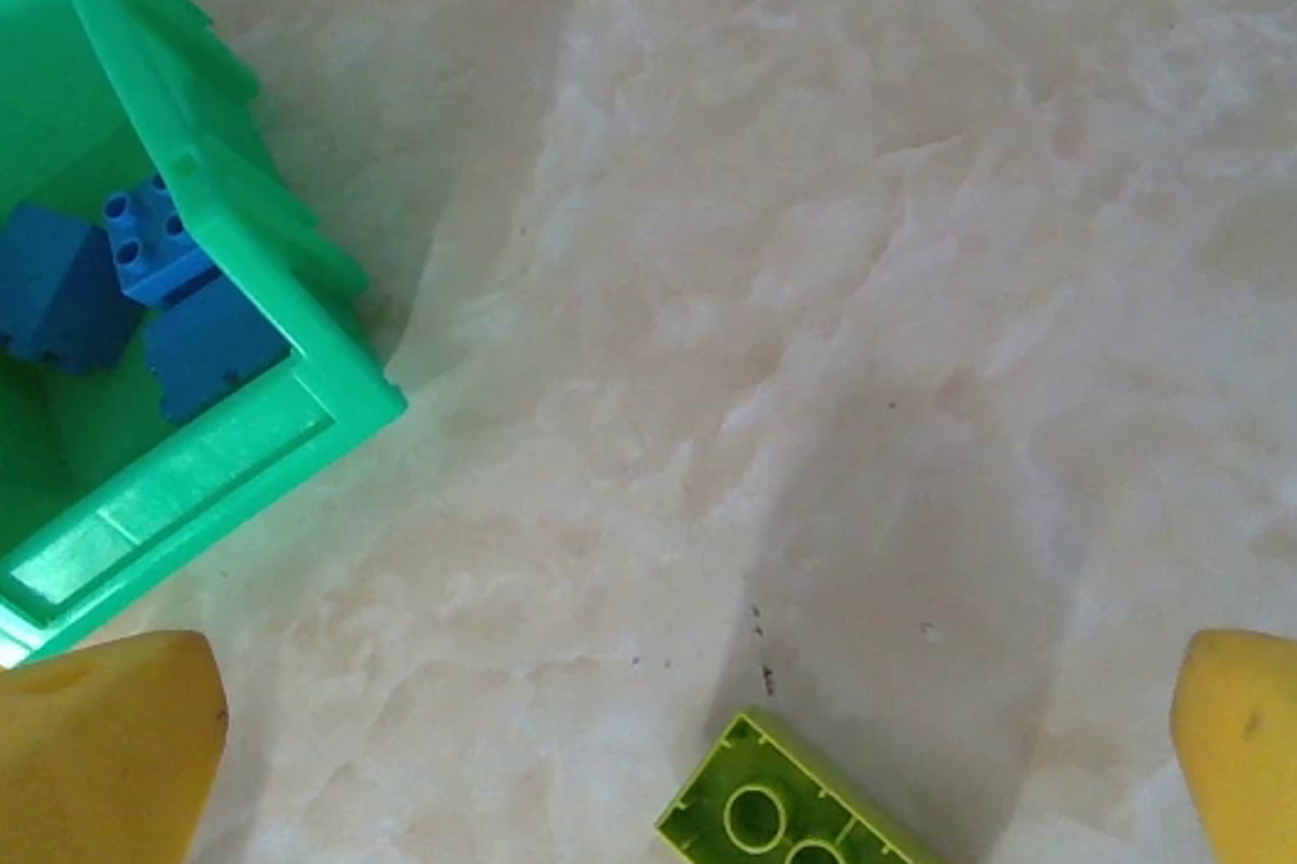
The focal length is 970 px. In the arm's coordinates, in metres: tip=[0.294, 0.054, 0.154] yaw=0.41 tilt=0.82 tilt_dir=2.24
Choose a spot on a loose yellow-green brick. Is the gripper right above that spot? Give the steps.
Loose yellow-green brick: pixel (806, 830)
Where the gripper would land: (864, 665)
Offset right in the picture ~ -0.013 m
Offset up in the picture ~ -0.034 m
Picture right, in the arm's axes = (cos(yaw), sin(yaw)) = (cos(0.41), sin(0.41)) = (0.917, 0.399)
Picture up, in the arm's axes = (-sin(yaw), cos(yaw)) = (-0.399, 0.917)
Move = offset right * picture right + offset up * picture up = -0.013 * (0.917, 0.399) + (-0.034) * (-0.399, 0.917) = (0.002, -0.036) m
Target = tip + move = (0.294, 0.054) + (0.002, -0.036) = (0.296, 0.018) m
Length of the move = sqrt(0.002**2 + (-0.036)**2) = 0.036 m
Lined up (within 0.02 m)? 0.036 >= 0.02, so no
